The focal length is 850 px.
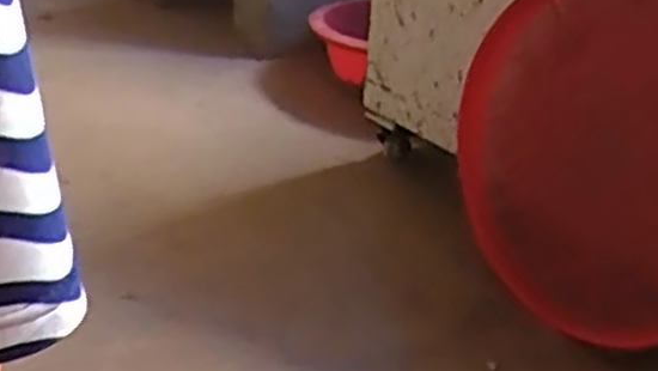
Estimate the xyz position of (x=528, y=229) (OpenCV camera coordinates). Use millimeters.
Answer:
(315, 69, 1320)

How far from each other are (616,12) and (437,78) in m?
0.40

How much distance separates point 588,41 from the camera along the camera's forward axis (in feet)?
3.78

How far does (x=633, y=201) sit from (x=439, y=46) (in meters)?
0.43

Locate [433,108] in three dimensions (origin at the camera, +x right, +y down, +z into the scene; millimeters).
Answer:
(181, -133, 1455)

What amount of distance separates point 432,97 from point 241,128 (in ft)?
2.40

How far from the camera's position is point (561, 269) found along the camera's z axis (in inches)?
51.34

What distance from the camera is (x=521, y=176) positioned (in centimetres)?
131.3

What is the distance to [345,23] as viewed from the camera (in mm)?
1894

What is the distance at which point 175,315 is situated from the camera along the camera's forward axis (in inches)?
47.43

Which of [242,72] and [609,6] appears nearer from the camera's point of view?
[609,6]

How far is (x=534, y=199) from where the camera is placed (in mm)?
1305

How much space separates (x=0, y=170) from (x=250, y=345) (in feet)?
3.11

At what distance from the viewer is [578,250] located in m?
1.27

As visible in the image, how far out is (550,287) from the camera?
133.0 cm

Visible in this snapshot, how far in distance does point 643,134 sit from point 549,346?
329 mm

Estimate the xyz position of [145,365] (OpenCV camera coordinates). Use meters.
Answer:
(-0.230, 0.227, 1.082)

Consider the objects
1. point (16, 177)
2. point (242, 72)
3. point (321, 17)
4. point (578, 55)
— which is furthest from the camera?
point (242, 72)

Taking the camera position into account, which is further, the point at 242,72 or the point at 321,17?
the point at 242,72

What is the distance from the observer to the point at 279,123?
6.578 feet

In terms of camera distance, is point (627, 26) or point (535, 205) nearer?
point (627, 26)

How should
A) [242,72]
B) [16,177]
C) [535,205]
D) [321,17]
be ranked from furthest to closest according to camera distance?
[242,72] > [321,17] > [535,205] > [16,177]

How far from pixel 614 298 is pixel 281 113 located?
3.302 ft
